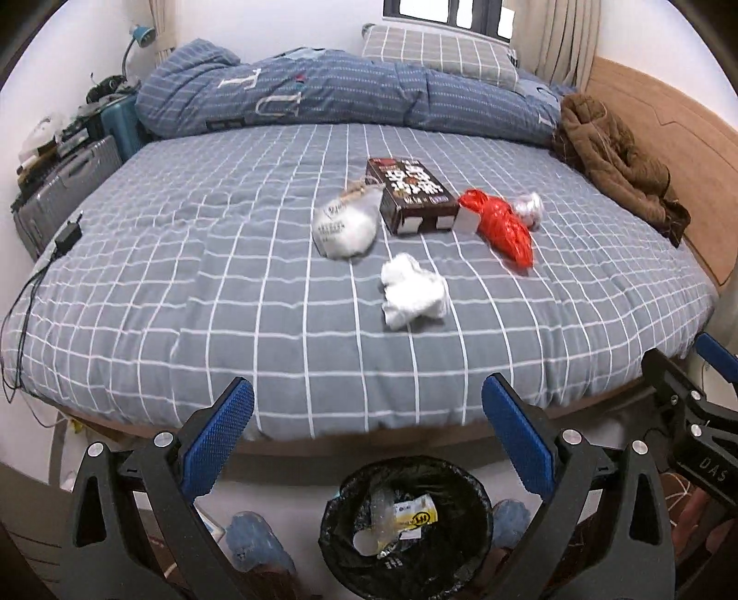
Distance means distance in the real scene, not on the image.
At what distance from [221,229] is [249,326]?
7.14 inches

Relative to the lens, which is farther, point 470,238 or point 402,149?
point 402,149

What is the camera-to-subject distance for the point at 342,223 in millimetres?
323

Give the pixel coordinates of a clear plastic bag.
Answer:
[345, 224]

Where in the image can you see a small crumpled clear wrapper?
[529, 209]

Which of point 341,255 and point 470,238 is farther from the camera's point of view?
point 470,238

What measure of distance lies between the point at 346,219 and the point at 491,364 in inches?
8.86

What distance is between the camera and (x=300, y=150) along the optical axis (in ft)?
1.935

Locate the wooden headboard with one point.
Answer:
(683, 153)

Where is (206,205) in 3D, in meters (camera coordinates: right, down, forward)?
(-0.267, -0.164, 0.401)

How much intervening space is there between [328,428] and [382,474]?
273 mm

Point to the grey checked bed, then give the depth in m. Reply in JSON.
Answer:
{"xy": [185, 296], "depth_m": 0.278}

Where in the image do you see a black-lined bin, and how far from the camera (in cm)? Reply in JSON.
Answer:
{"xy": [406, 519], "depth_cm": 48.2}

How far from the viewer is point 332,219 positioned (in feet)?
1.082

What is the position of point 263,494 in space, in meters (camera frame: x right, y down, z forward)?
(-0.257, 0.476, 0.558)

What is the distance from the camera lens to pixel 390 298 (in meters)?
0.247

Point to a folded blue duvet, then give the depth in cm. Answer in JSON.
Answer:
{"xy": [346, 97], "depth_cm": 69.1}

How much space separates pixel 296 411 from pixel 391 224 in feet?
0.832

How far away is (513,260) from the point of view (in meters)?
0.340

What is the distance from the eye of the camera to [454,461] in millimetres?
622

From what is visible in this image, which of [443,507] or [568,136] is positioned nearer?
[443,507]

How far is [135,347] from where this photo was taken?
23.2cm

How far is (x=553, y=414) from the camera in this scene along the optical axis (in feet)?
1.365
